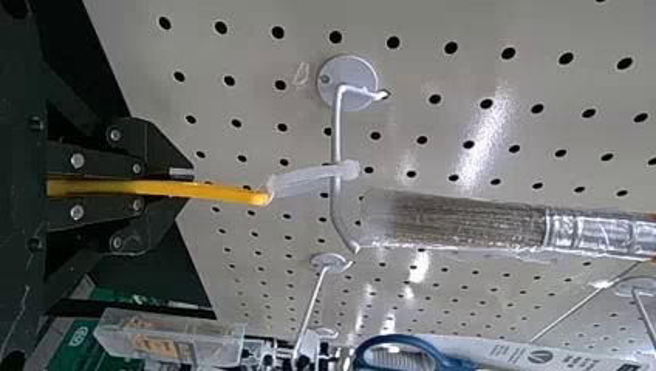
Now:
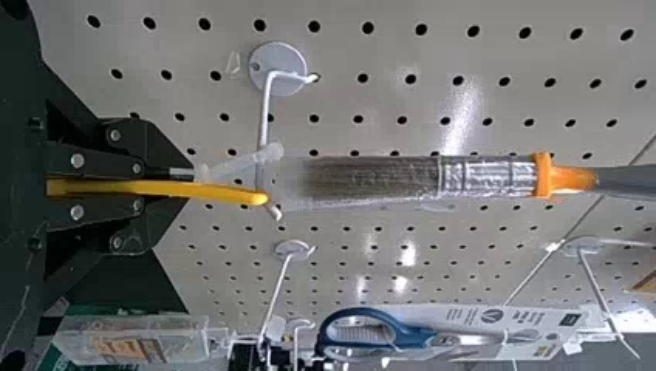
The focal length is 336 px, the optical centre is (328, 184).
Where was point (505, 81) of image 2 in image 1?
[589, 113]
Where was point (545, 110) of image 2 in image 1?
[627, 146]
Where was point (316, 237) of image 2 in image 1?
hidden
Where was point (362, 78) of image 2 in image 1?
[435, 98]
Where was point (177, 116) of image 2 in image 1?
[233, 122]
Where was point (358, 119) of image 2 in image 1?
[421, 140]
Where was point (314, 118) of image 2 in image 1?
[376, 135]
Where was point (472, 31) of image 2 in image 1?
[565, 59]
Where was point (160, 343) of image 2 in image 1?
[194, 347]
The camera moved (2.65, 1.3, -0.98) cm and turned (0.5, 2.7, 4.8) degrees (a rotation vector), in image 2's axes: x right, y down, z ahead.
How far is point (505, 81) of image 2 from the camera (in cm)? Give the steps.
In image 1: (589, 113)
Lens distortion: small
With the camera's turn undone = (589, 113) rotated by (-0.5, -2.7, -4.8) degrees = (558, 98)
Disparity in x = 558 - 505 = 53 px
Pixels from centre = 558 - 328 = 230 px
Depth = (focal length · move right - pixels from centre · move ahead) / disparity = (336 · 2.65 - 230 · (-0.98)) / 53 = (890.4 - (-225.4)) / 53 = 1115.8 / 53 = 21.1 cm
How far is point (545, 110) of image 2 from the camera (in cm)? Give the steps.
In image 1: (627, 146)
Lens distortion: small
With the camera's turn undone = (627, 146) rotated by (-0.5, -2.7, -4.8) degrees = (596, 127)
Disparity in x = 596 - 545 = 51 px
Pixels from centre = 596 - 328 = 268 px
Depth = (focal length · move right - pixels from centre · move ahead) / disparity = (336 · 2.65 - 268 · (-0.98)) / 51 = (890.4 - (-262.64)) / 51 = 1153.04 / 51 = 22.6 cm
